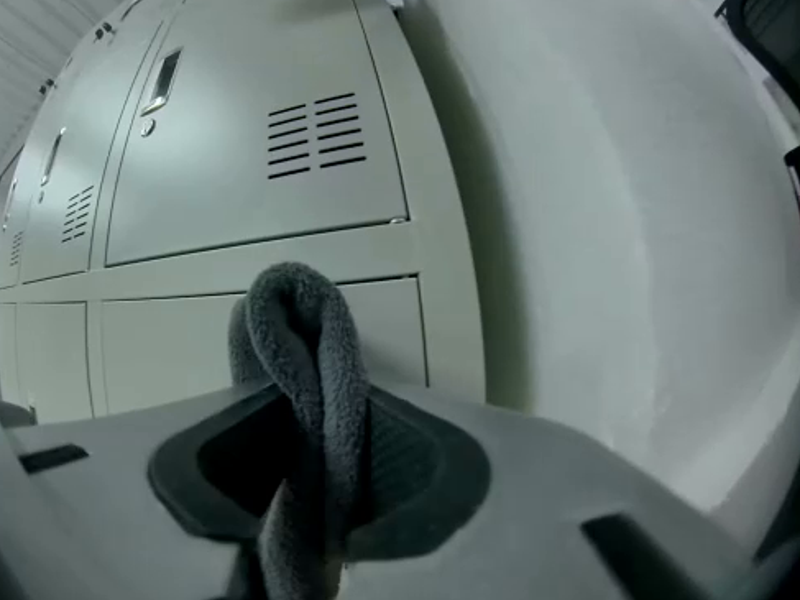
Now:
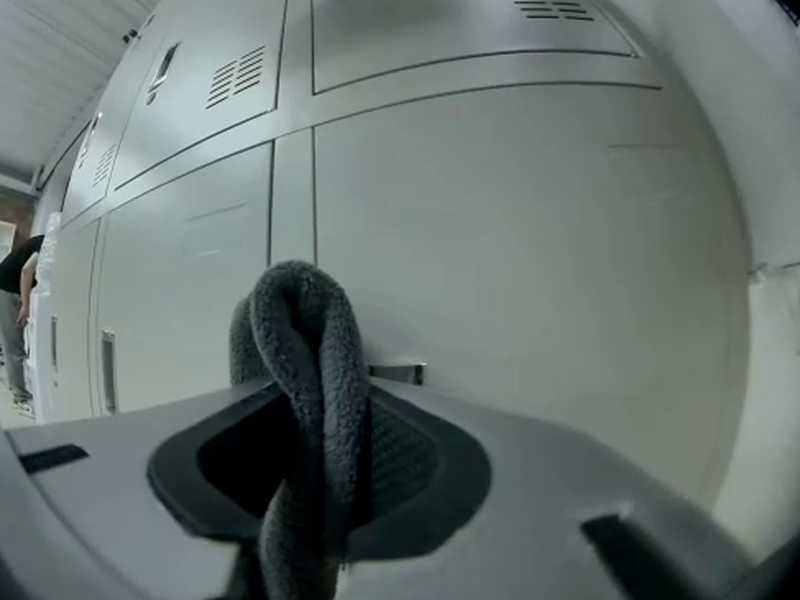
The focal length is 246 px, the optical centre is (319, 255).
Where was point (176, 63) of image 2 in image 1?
[56, 164]
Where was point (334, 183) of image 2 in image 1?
[112, 353]
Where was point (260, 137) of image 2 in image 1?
[83, 295]
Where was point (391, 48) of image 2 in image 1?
[148, 231]
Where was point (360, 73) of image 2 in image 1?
[128, 256]
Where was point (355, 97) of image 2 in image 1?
[123, 283]
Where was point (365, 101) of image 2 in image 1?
[127, 289]
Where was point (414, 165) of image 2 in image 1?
[144, 357]
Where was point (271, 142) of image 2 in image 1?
[88, 304]
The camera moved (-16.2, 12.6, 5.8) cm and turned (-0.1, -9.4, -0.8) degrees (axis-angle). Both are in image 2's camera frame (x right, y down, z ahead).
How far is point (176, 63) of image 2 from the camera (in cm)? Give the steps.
Same point in image 1: (56, 164)
Lens distortion: too large to triangulate
Depth ~ 27.6 cm
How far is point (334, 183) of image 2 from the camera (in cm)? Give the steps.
Same point in image 1: (112, 353)
Lens distortion: too large to triangulate
Depth ~ 14.2 cm
